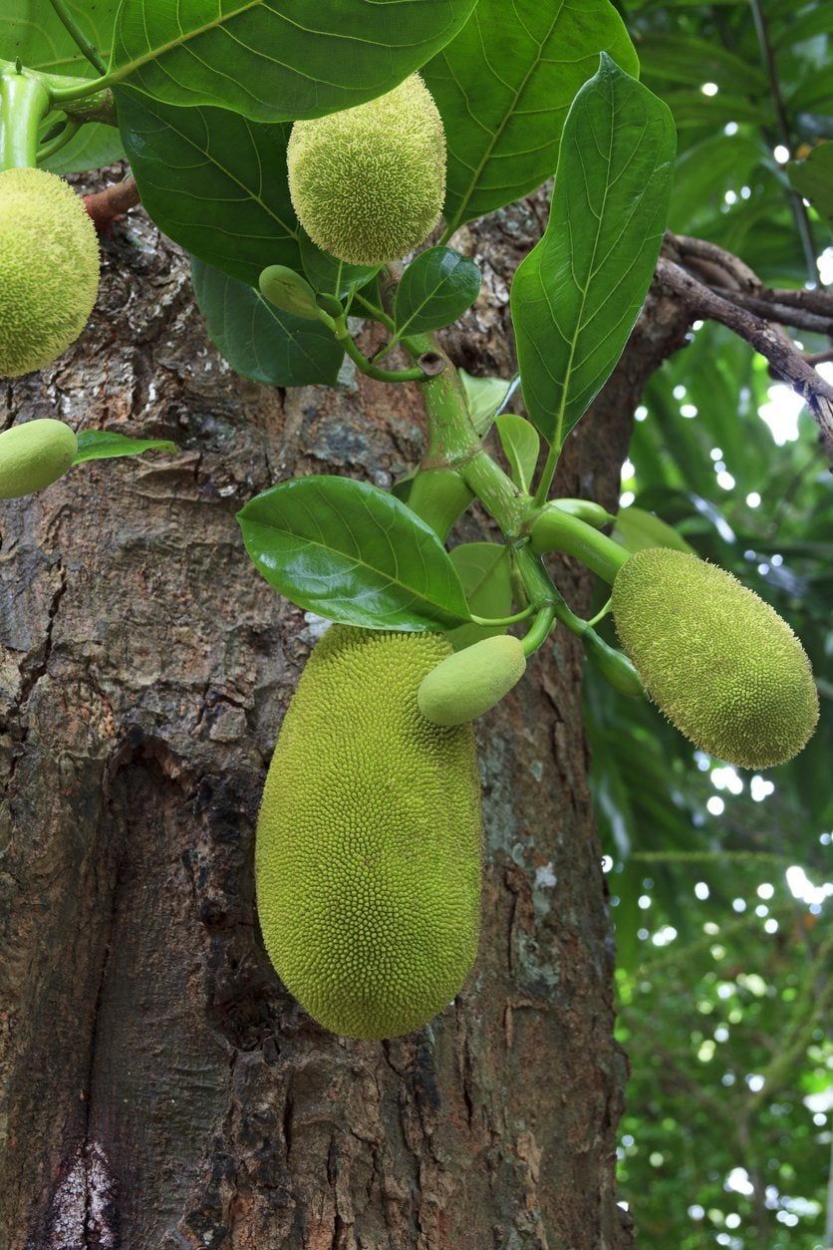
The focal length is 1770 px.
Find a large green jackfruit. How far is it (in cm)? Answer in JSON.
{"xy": [371, 839], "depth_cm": 92.9}
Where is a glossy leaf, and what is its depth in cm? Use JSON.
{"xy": [595, 246], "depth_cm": 98.2}
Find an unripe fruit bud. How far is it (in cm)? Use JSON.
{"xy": [715, 658], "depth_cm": 89.6}
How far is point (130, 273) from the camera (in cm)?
128.8
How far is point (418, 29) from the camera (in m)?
0.89
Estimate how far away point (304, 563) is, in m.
0.99
